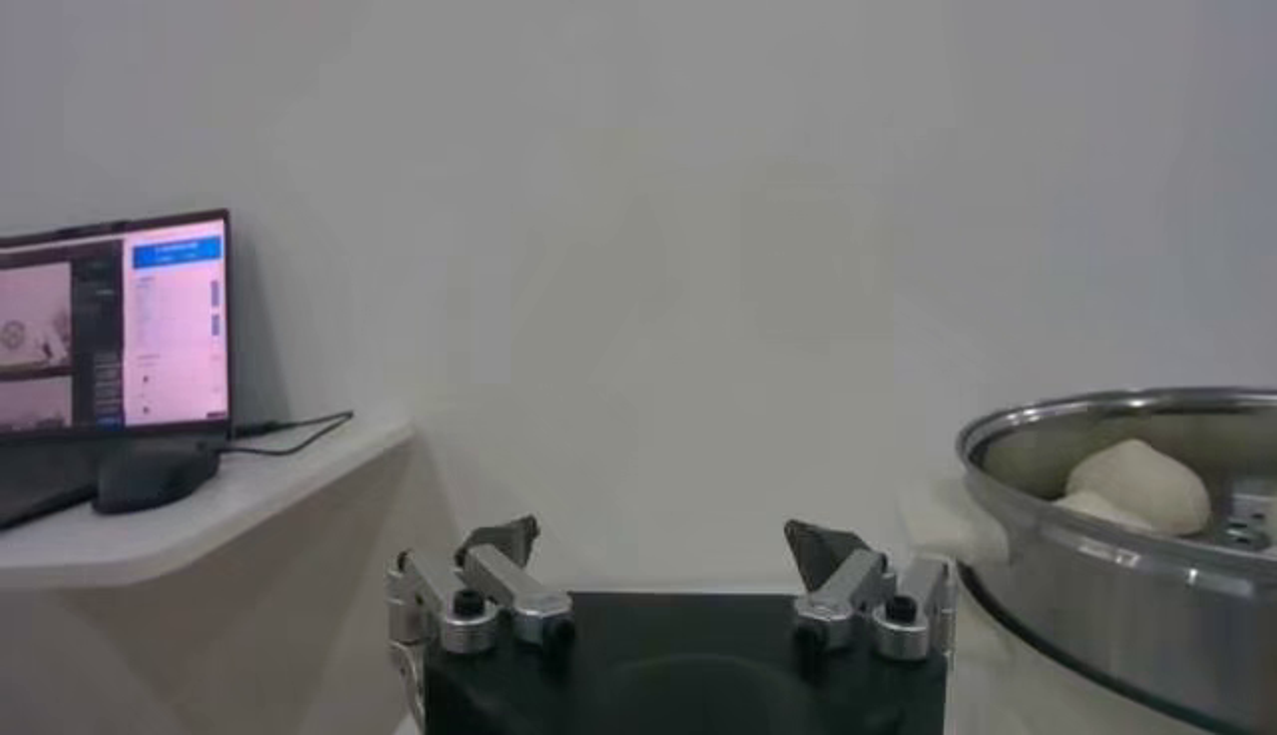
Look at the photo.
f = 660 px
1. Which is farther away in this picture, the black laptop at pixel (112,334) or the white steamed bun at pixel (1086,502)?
black laptop
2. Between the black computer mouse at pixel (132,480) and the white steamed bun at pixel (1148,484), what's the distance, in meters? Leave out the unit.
0.716
